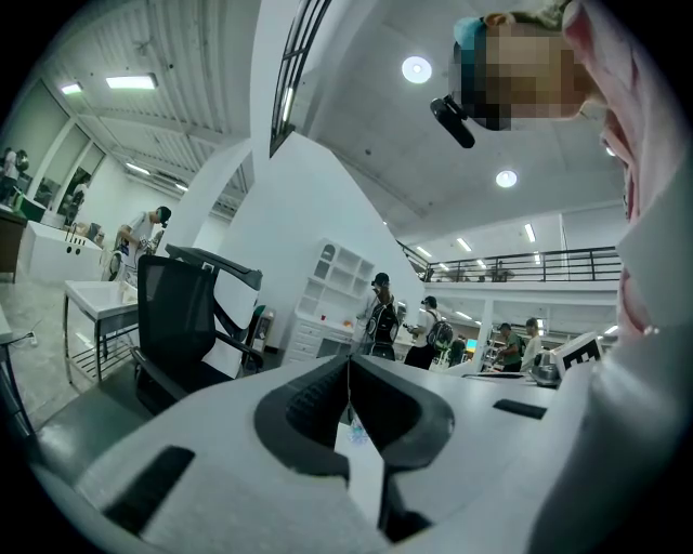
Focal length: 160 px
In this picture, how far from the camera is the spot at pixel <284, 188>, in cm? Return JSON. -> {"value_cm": 227.5}
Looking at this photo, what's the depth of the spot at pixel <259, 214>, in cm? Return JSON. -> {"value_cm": 212.1}
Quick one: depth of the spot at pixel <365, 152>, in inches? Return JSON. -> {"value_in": 184.3}
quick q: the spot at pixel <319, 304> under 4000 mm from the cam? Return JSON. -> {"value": true}
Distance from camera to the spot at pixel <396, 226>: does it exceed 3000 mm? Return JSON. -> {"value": true}
